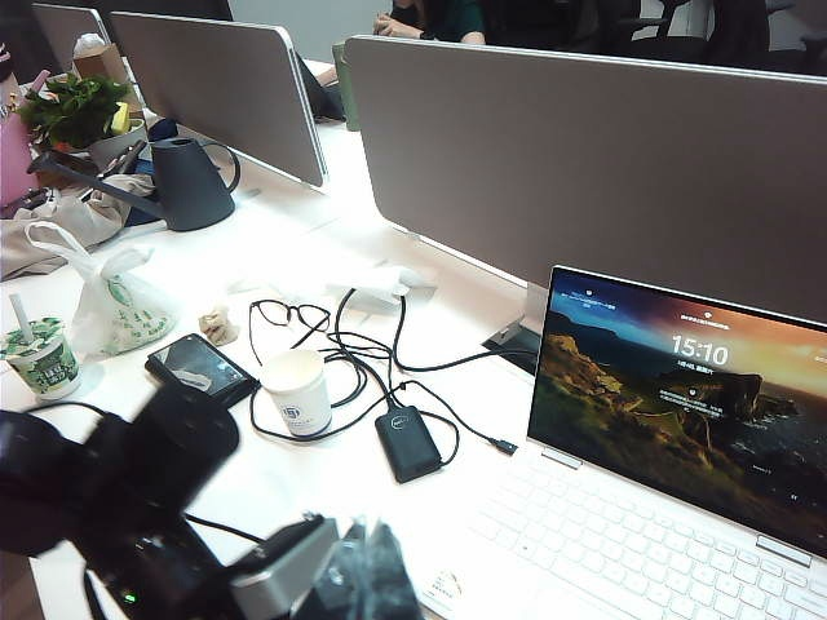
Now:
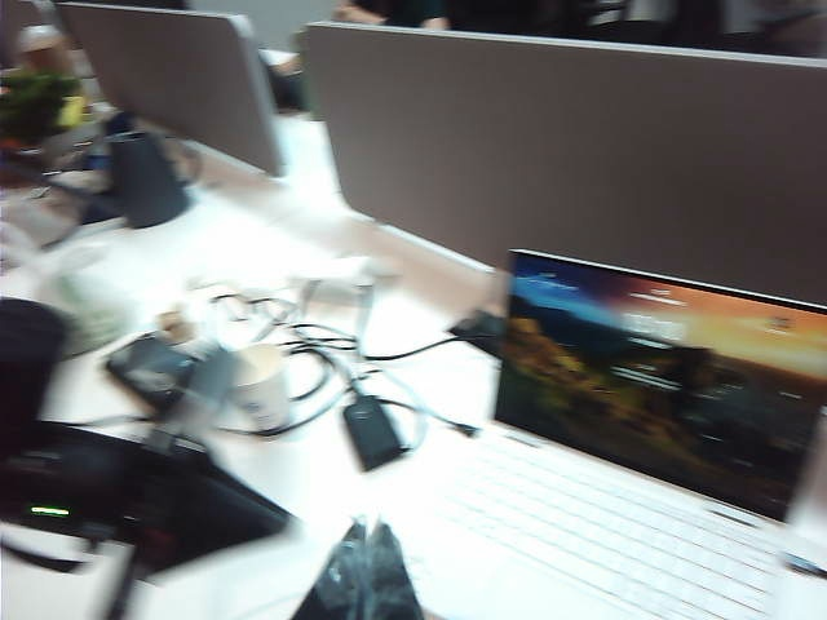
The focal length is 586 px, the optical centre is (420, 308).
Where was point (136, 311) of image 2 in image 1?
[178, 313]
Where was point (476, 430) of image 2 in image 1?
[511, 447]
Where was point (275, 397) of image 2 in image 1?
[312, 403]
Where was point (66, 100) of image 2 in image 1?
[114, 105]
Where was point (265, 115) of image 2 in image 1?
[305, 125]
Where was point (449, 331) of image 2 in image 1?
[484, 345]
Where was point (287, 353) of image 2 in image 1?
[324, 360]
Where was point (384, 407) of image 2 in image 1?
[420, 418]
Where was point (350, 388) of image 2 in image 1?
[386, 397]
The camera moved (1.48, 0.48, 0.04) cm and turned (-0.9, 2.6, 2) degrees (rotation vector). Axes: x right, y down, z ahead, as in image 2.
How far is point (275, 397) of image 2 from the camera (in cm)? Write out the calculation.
In image 1: (312, 403)
Lens distortion: small
With the camera's turn undone = (312, 403) rotated by (0.9, -2.6, -2) degrees = (288, 399)
Shift in x = 288 - 275 = 13 px
Pixels from centre = 288 - 420 = -132 px
Depth = (focal length * move right - pixels from centre * move ahead) / shift = (586 * 1.48 - (-132) * 0.04) / 13 = (867.28 - (-5.28)) / 13 = 872.56 / 13 = 67.1 cm
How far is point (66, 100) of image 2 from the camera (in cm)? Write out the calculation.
In image 1: (114, 105)
Lens distortion: small
With the camera's turn undone = (114, 105) rotated by (0.9, -2.6, -2) degrees = (70, 101)
Shift in x = 70 - 66 = 4 px, too small to triangulate
Depth ~ 146.5 cm
